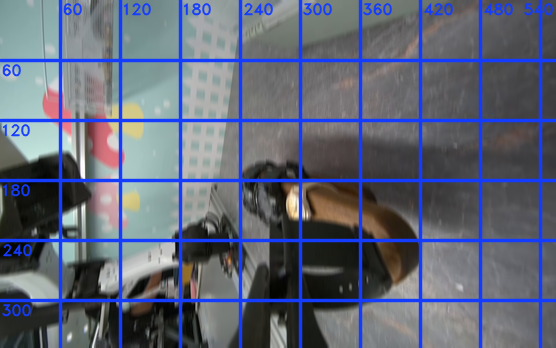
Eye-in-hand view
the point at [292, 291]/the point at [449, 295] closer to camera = The point at [292, 291]
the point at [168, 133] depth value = 0.713 m
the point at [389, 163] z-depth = 0.210 m
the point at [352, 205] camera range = 0.149 m
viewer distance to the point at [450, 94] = 0.169 m
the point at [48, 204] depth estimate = 0.239 m
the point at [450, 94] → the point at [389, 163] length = 0.075 m
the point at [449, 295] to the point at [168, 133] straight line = 0.795 m
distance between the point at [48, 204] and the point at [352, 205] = 0.350 m
